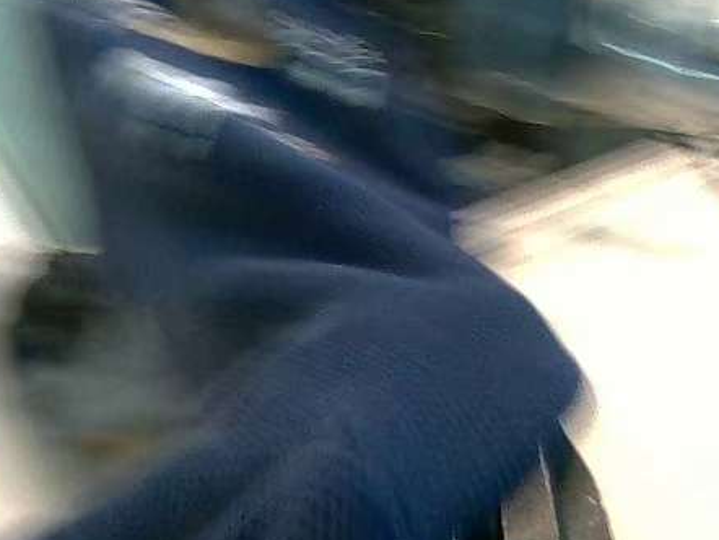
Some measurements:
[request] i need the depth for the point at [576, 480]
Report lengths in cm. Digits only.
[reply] 6.7
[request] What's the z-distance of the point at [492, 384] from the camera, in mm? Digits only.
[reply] 72
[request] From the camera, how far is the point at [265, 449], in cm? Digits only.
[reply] 6.7
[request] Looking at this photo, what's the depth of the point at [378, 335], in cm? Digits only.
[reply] 7.5
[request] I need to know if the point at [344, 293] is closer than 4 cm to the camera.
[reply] no
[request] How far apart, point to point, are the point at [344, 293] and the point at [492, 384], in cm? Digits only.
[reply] 2.3
